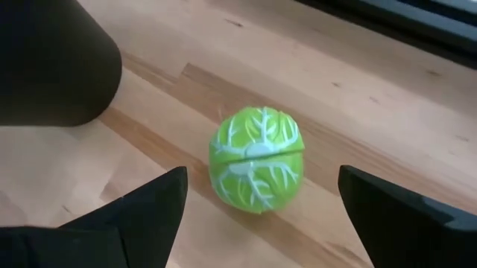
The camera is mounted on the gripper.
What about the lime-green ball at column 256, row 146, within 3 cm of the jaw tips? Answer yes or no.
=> yes
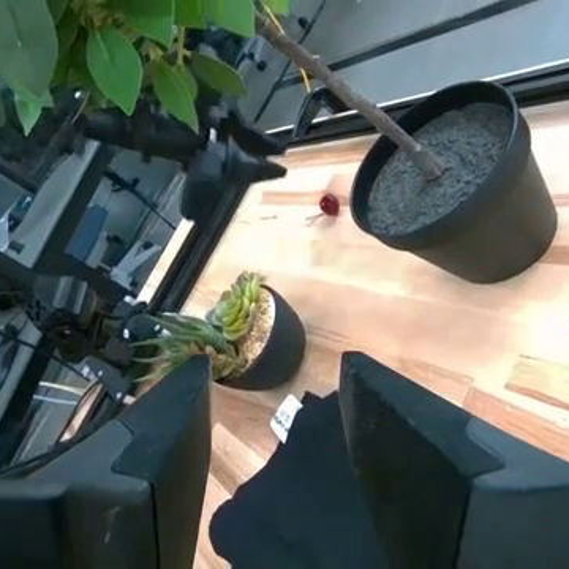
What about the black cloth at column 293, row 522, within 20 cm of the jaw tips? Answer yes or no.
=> no
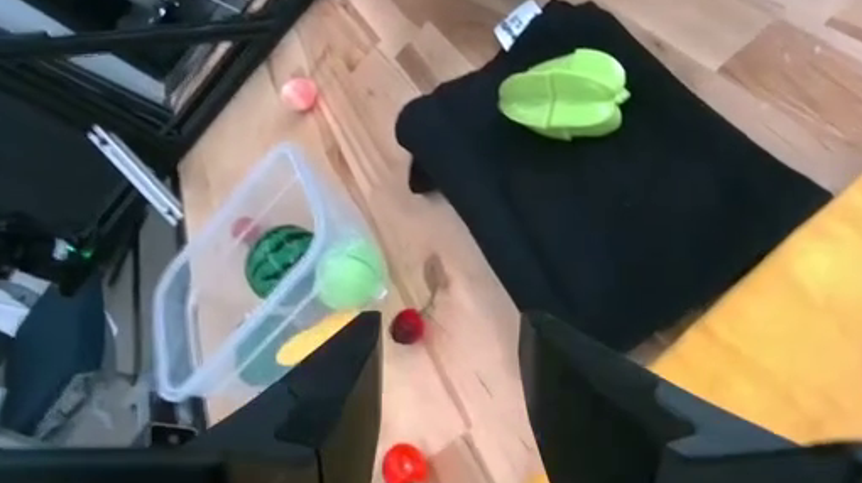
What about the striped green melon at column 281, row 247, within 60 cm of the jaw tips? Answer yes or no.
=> yes
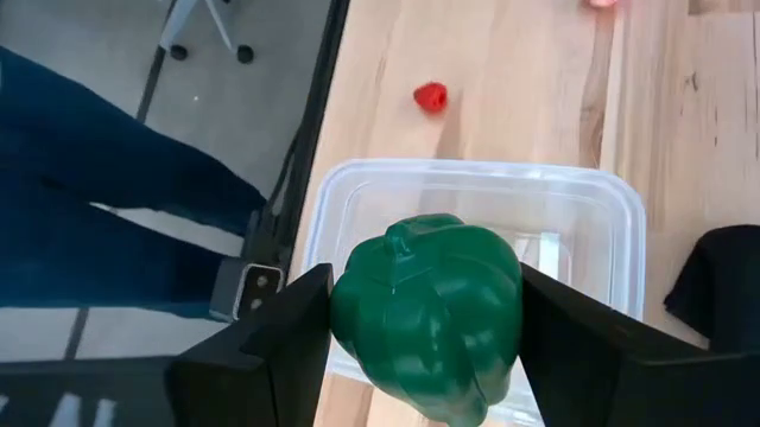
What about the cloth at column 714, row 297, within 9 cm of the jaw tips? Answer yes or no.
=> no
